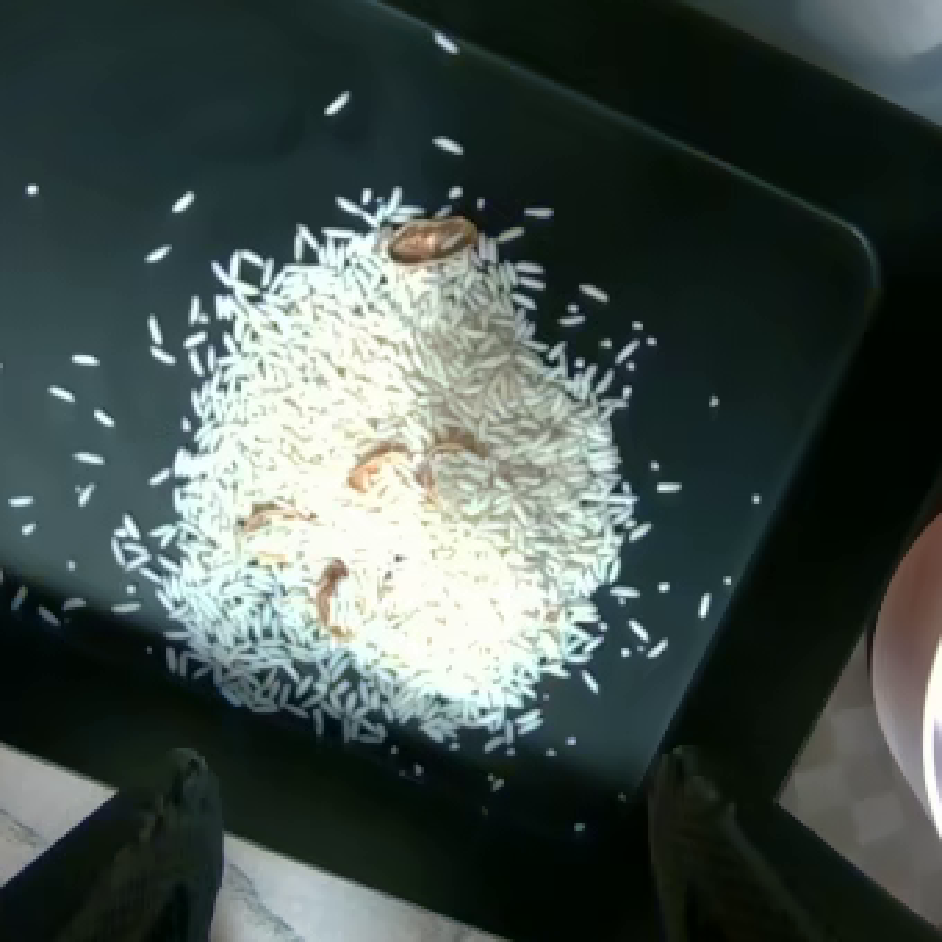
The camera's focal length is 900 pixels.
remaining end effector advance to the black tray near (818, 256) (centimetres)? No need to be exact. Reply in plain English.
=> Measured along the approach axis, the fingertips are short of the black tray near (818, 256) by 14 cm.
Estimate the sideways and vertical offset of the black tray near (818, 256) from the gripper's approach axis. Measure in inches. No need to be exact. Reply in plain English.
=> To line the gripper up with the black tray near (818, 256) in its own frame, it should move 4 in right and 1 in up.
